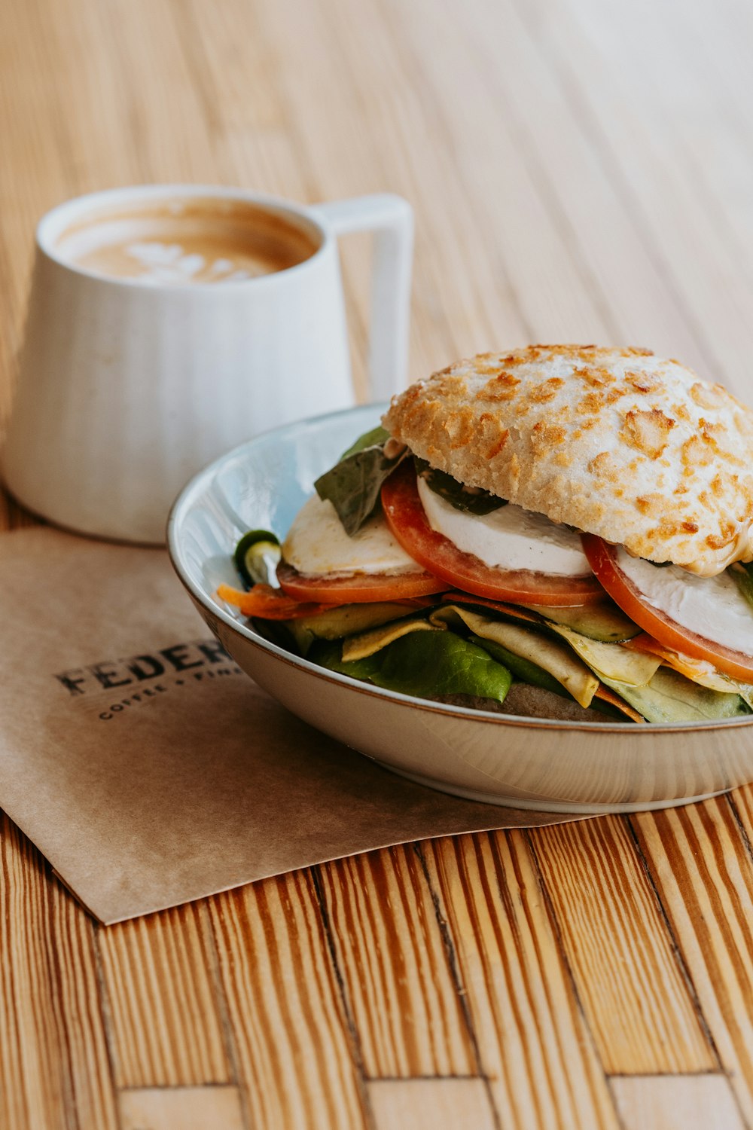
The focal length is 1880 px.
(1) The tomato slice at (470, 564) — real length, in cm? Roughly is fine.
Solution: 6 cm
